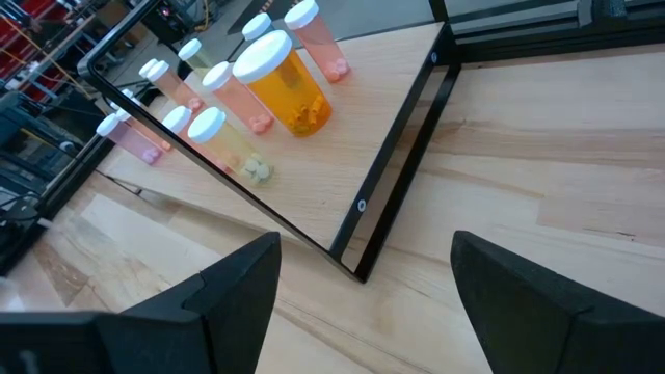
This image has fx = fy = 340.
If the goal is alignment with the cap at (264, 55), is the correct sideways move for the gripper right or left?
(A) right
(B) left
B
Is the gripper to the right or left of the pink medicine bottle at (303, 20) in the image?
(A) right
(B) left
A
Would a 30 cm advance of the gripper leave its fingertips short of the spot where they're even with the pink medicine bottle at (303, 20)?
(A) No
(B) Yes
A
If we drive the gripper forward 5 cm, do the fingertips go past the point where they'd be even with the cap at (264, 55)?
(A) Yes
(B) No
B
